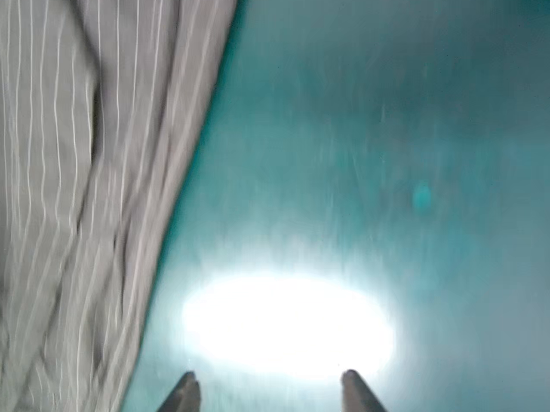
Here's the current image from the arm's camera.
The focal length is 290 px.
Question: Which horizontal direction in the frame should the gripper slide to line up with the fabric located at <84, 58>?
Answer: left

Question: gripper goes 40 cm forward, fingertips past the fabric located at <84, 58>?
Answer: yep

